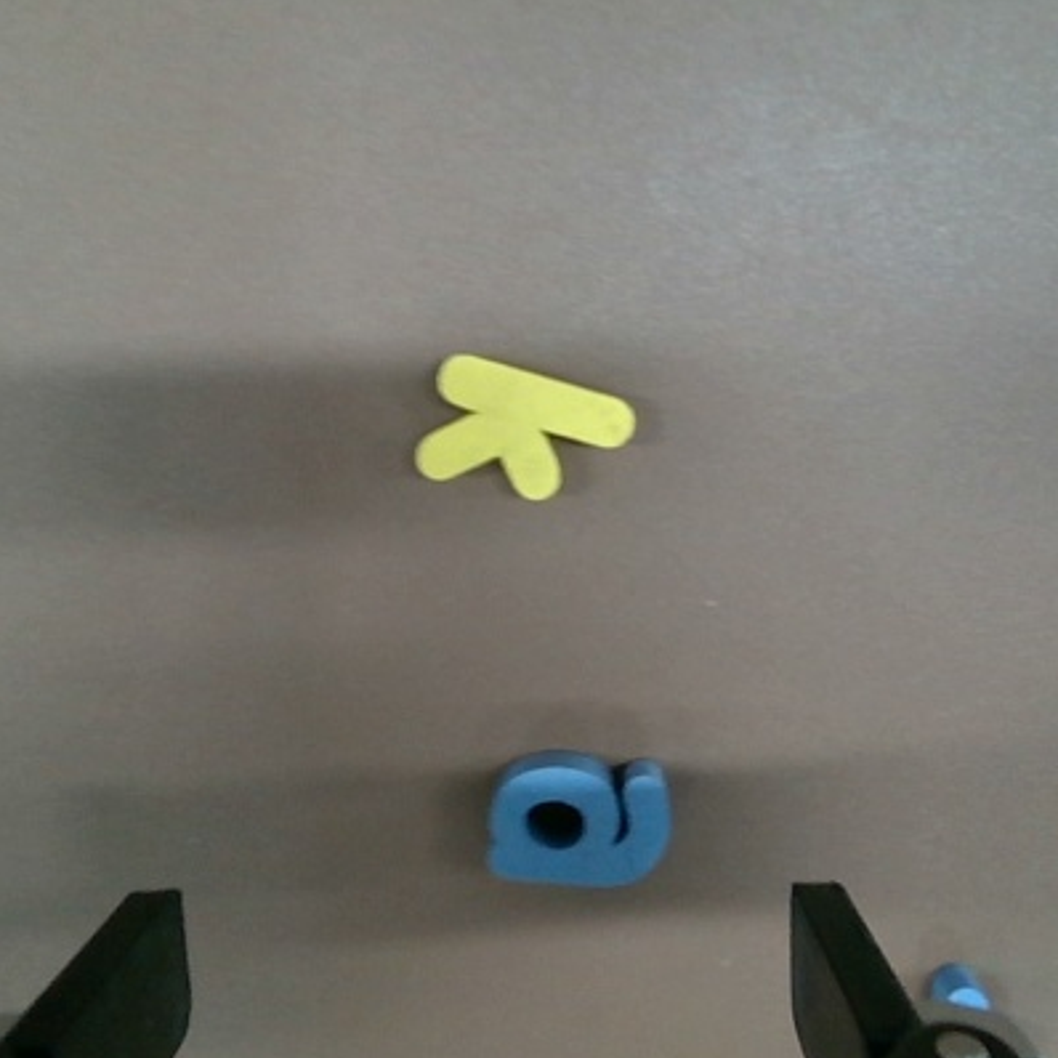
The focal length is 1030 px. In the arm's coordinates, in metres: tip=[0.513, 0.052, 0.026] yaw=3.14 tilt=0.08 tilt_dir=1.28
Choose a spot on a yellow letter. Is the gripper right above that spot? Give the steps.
Yellow letter: at (522, 423)
Spot straight below the gripper: (499, 828)
Gap right in the picture ~ 0.006 m
Gap up in the picture ~ 0.075 m
Picture right, in the arm's axes = (cos(yaw), sin(yaw)) = (cos(3.14), sin(3.14)) = (-1.000, 0.002)
Picture up, in the arm's axes = (-sin(yaw), cos(yaw)) = (-0.002, -1.000)
Move = gap right * picture right + gap up * picture up = 0.006 * (-1.000, 0.002) + 0.075 * (-0.002, -1.000) = (-0.006, -0.075) m
Goal = tip + move = (0.513, 0.052) + (-0.006, -0.075) = (0.507, -0.023) m
Length of the move = sqrt((-0.006)**2 + (-0.075)**2) = 0.075 m
Lined up (within 0.02 m)? 0.075 >= 0.02, so no
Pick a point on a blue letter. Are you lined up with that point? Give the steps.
Blue letter: at (580, 820)
Spot straight below the gripper: (499, 828)
Gap right in the picture ~ 0.015 m
Gap up in the picture ~ -0.001 m
Picture right, in the arm's axes = (cos(yaw), sin(yaw)) = (cos(3.14), sin(3.14)) = (-1.000, 0.002)
Picture up, in the arm's axes = (-sin(yaw), cos(yaw)) = (-0.002, -1.000)
Move = gap right * picture right + gap up * picture up = 0.015 * (-1.000, 0.002) + (-0.001) * (-0.002, -1.000) = (-0.015, 0.001) m
Goal = tip + move = (0.513, 0.052) + (-0.015, 0.001) = (0.498, 0.053) m
Length of the move = sqrt((-0.015)**2 + 0.001**2) = 0.015 m
Lined up (within 0.02 m)? 0.015 < 0.02, so yes
